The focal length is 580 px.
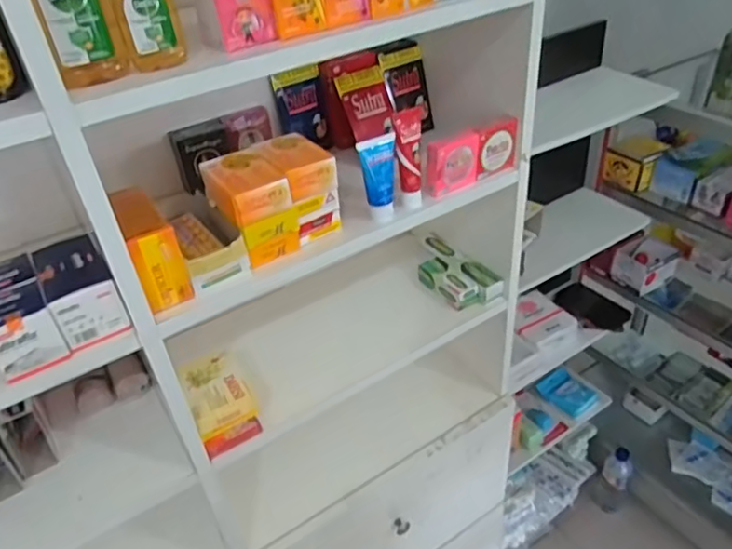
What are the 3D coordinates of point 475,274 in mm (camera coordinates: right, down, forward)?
(166, 1, 877)

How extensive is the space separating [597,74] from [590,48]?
48 mm

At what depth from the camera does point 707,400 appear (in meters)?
1.571

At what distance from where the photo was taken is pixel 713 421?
4.847ft

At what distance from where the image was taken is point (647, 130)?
127.7 centimetres

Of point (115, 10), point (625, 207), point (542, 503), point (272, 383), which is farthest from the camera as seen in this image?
point (542, 503)

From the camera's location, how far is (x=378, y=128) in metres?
0.793

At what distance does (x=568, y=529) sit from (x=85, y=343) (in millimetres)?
1388

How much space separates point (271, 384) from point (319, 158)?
0.397 m

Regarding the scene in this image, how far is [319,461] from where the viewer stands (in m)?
0.912

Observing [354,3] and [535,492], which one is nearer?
[354,3]

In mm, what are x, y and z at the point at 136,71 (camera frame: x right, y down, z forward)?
(-191, -169, 483)

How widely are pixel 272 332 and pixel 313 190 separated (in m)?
0.328

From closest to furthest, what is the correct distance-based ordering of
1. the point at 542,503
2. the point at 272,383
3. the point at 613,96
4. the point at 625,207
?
the point at 272,383
the point at 613,96
the point at 625,207
the point at 542,503

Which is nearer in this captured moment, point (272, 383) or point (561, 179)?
point (272, 383)

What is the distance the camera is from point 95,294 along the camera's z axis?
0.519 m

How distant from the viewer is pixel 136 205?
0.541 metres

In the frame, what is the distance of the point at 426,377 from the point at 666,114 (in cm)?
67.8

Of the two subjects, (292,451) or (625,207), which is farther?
(625,207)

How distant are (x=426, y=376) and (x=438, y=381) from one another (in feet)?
0.077

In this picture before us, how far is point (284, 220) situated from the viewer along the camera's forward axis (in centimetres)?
60.6

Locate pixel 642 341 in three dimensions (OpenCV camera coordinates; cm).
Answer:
(84.1, 20.6, 176.6)

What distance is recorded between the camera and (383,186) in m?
0.650
